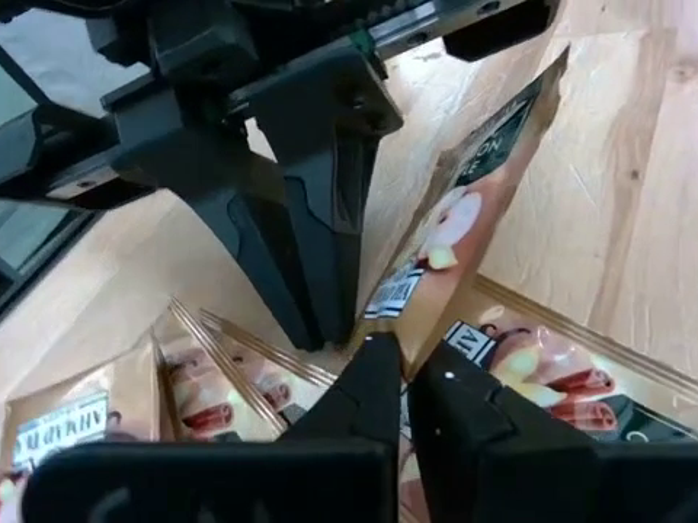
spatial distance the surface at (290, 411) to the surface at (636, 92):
0.155 m
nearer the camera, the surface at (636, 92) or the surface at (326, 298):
the surface at (326, 298)
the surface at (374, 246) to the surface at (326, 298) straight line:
0.033 m
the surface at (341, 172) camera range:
0.134 m
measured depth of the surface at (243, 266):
0.137 m
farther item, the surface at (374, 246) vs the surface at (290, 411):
the surface at (374, 246)
